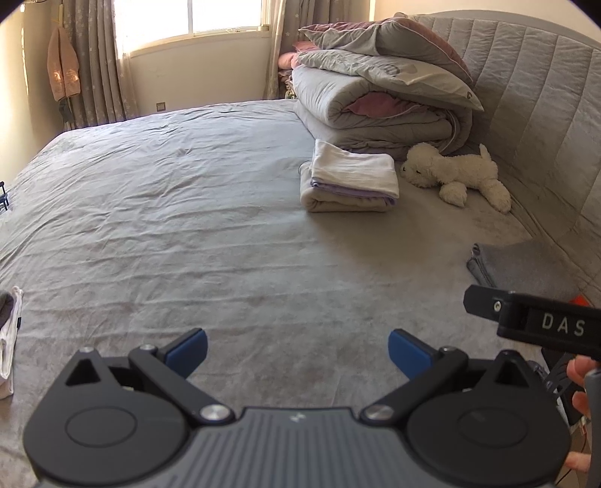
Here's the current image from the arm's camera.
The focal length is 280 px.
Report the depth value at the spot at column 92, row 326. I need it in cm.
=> Approximately 35.2 centimetres
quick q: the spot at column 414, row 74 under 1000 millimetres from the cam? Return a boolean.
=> True
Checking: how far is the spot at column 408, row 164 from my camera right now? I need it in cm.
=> Approximately 68.1 centimetres
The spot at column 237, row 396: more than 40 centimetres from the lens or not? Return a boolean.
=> False
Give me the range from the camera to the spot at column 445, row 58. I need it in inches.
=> Approximately 24.2 inches
